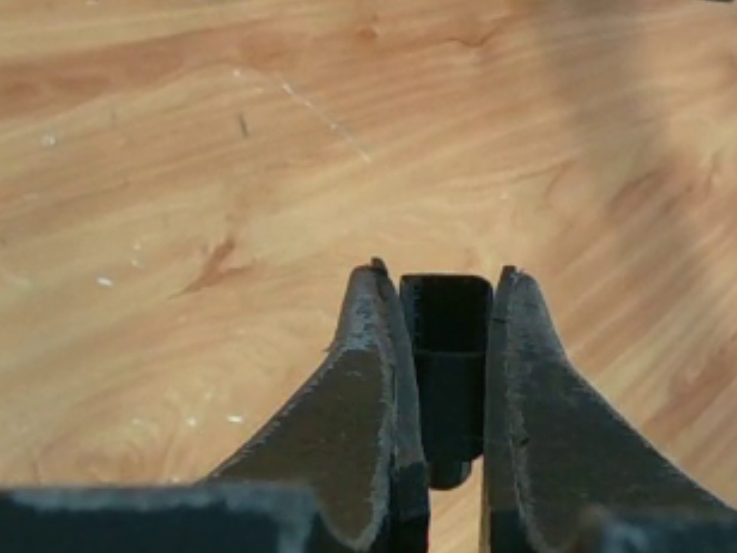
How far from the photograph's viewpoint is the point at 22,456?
26.3 centimetres

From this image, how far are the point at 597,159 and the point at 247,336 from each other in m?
0.210

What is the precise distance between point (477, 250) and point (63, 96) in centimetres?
16.6

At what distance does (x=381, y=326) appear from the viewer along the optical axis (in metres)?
0.118

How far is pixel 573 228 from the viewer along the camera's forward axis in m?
0.432

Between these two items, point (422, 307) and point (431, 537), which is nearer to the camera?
point (431, 537)

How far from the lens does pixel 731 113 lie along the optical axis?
55.5 cm

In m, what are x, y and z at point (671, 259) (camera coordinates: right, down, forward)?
(0.144, -0.008, 0.482)

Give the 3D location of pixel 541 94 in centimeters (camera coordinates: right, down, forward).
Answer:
(7.5, -7.8, 43.6)

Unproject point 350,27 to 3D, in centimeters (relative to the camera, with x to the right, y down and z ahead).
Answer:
(-0.6, -8.9, 36.5)

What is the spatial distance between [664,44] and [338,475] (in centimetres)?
48.5

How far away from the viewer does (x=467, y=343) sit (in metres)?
0.116

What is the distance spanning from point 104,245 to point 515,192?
0.594ft

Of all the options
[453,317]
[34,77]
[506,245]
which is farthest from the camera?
[506,245]

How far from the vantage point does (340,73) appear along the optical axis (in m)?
0.358

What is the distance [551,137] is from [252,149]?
15.9 cm

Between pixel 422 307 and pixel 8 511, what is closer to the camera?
pixel 8 511

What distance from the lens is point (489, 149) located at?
40.5cm

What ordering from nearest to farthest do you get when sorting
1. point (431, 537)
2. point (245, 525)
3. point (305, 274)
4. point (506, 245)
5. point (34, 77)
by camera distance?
1. point (245, 525)
2. point (431, 537)
3. point (34, 77)
4. point (305, 274)
5. point (506, 245)

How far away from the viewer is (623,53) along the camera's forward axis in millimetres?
489

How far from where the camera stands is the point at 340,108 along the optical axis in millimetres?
354

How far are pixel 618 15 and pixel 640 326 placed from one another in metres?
0.156
